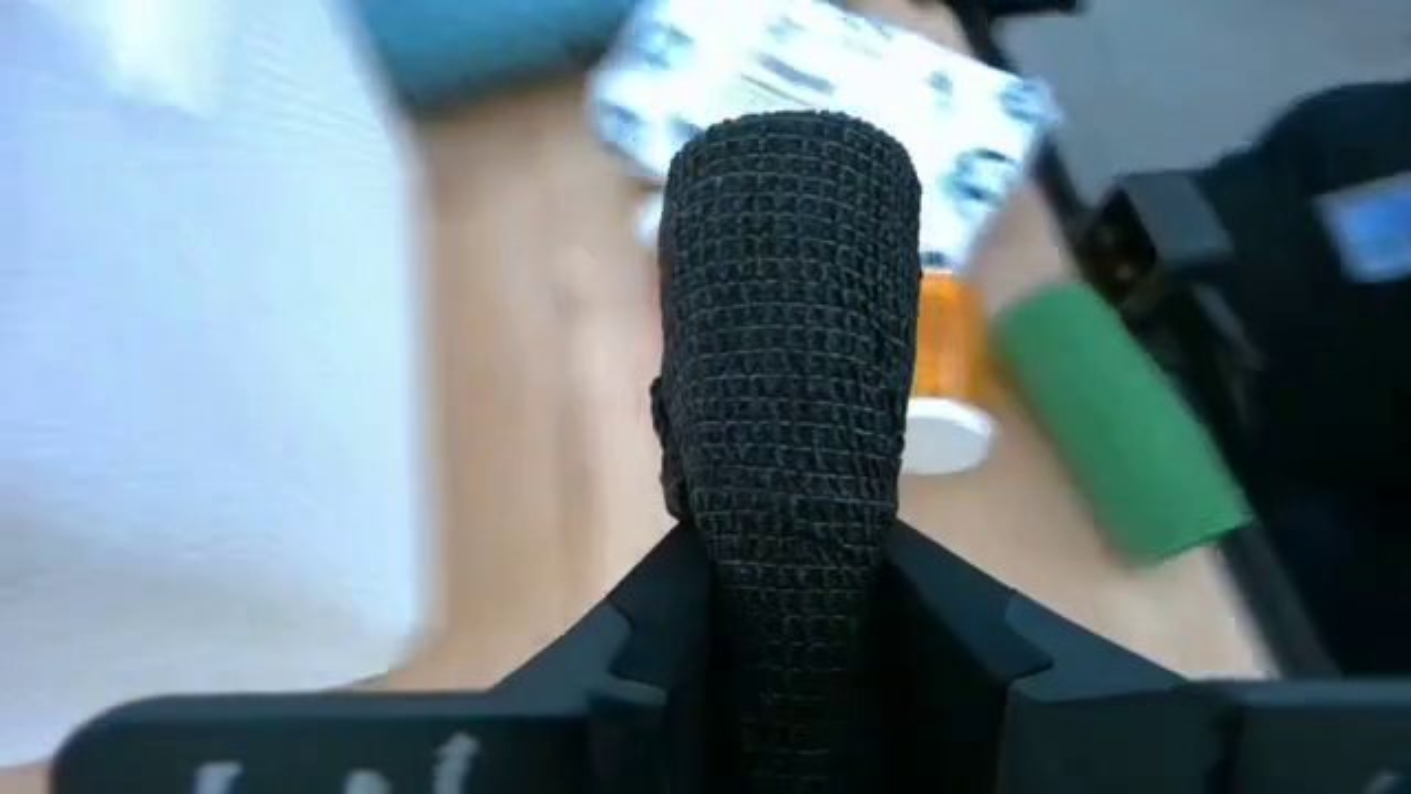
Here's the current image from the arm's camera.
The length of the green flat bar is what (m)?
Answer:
0.112
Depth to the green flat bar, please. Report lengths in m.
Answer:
0.264
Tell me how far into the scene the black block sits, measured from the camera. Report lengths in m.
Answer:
0.089
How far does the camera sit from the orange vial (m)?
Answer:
0.281
